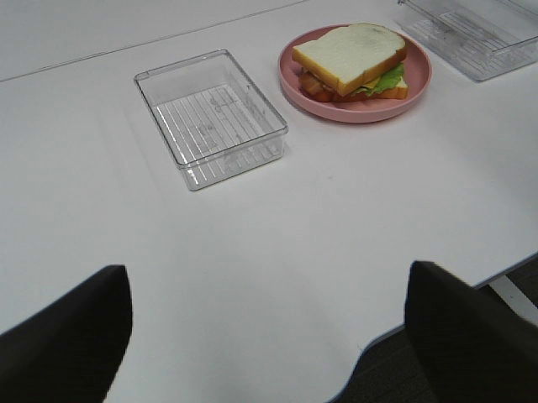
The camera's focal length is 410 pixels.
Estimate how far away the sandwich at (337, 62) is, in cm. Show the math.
Real size ≈ 13.4 cm
Opposite edges: (300, 65), (403, 59)
Size in the image = √((403 - 300)² + (65 - 59)²) = 103 px
Distance = focal length × real size / size in the image = 410 × 13.4 / 103 = 53.3 cm
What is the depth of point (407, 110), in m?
0.55
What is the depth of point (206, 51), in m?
0.67
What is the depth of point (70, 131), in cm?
55.0
